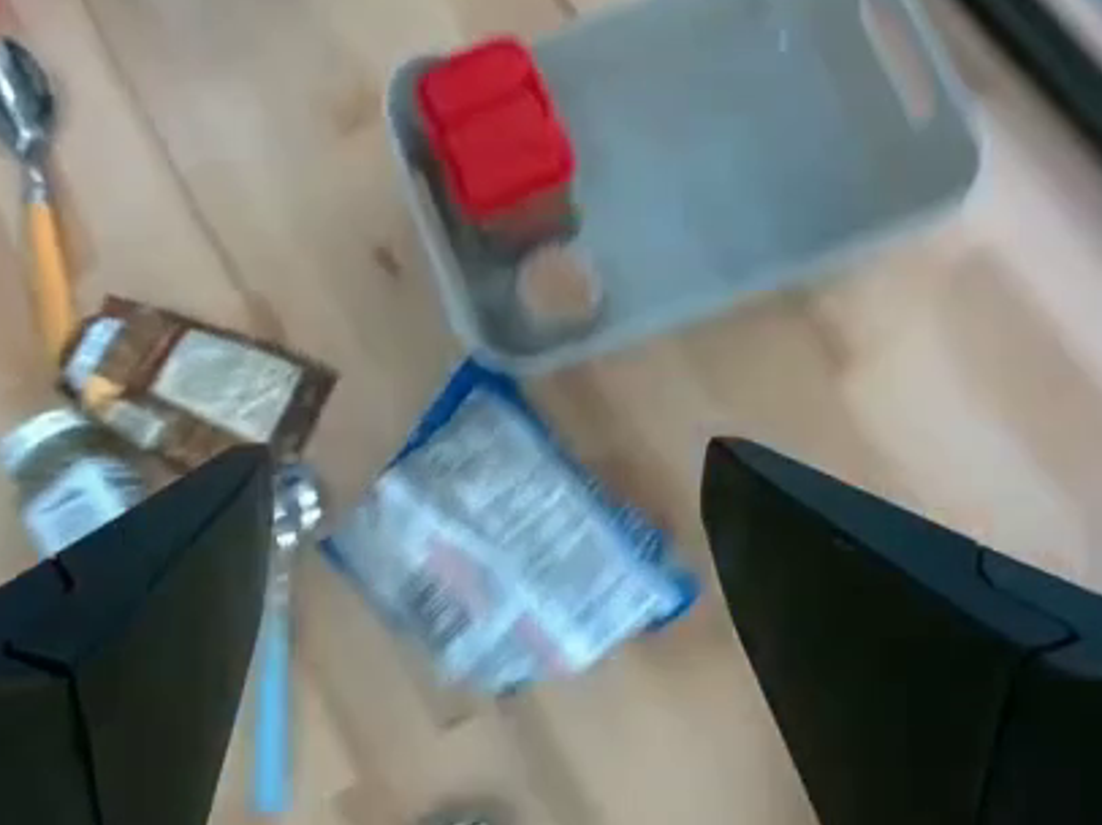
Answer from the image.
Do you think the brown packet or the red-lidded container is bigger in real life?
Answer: Measured along its longest side, the larger of the brown packet and the red-lidded container is the brown packet.
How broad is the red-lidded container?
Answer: The width across the red-lidded container works out to 4.6 cm.
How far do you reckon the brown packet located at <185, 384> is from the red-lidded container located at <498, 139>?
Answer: In the real scene, the brown packet located at <185, 384> and the red-lidded container located at <498, 139> are separated by 19.4 cm, point to point.
